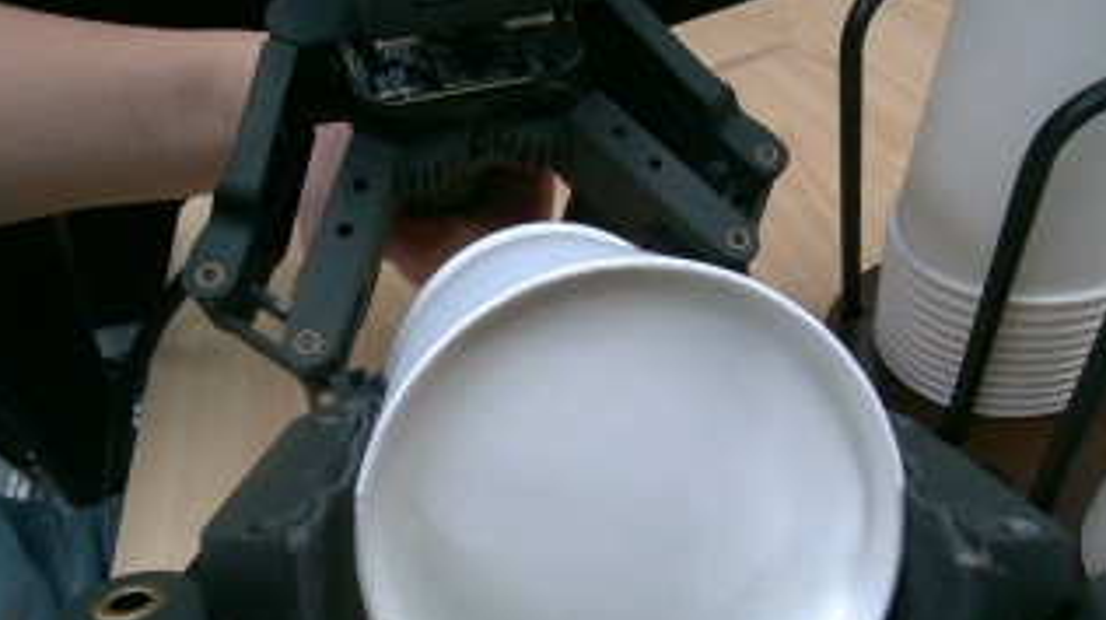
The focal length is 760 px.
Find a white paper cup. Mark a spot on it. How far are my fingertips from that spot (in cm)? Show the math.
Where the fingertips would meet: pixel (593, 471), depth ≈ 11.2 cm
White paper cup: pixel (631, 485), depth ≈ 7.9 cm
Forward = object depth - fingertip depth = 7.9 - 11.2 = -3.3 cm
Right of the fingertips ≈ 0.1 cm
Down from the fingertips ≈ -0.1 cm
Total distance = √(forward² + right² + down²) = √((-3.3)² + 0.1² + (-0.1)²) = 3.3 cm
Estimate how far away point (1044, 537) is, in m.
0.068
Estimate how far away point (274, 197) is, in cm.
15.8
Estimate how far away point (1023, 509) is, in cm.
7.4
